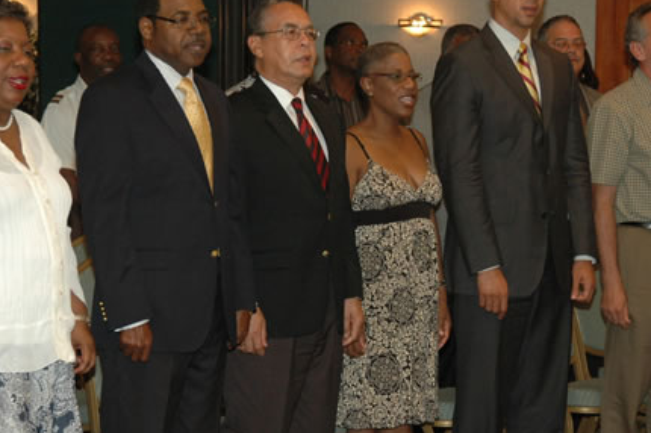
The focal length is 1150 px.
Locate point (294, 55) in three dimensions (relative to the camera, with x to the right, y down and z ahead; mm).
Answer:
(-98, -511, 3648)

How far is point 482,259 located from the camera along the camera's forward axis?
392cm

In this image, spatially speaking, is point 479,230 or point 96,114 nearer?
point 96,114

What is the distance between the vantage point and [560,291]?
4.11 metres

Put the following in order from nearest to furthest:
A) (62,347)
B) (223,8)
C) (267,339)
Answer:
(62,347) → (267,339) → (223,8)

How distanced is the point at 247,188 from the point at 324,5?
20.1 ft

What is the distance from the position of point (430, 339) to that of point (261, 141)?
951 mm

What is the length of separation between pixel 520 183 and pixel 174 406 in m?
1.46

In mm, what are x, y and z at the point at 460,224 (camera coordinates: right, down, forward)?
(468, 29, 3952)

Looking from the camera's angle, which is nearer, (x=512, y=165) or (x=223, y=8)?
(x=512, y=165)

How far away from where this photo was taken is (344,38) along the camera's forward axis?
251 inches

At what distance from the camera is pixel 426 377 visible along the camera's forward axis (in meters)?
3.94

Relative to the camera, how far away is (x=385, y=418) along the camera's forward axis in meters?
3.83

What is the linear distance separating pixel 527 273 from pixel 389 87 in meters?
0.81

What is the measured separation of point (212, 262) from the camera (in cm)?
331

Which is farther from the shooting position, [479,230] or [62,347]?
[479,230]

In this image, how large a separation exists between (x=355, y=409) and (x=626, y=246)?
1.25m

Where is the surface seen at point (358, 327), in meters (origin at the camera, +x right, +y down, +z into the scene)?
(0.11, 0.36, 3.76)

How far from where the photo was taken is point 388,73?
3980mm

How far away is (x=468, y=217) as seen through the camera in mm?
3929

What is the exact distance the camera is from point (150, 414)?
322 centimetres

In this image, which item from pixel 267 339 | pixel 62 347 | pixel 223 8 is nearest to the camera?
pixel 62 347

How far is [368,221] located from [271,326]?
22.6 inches
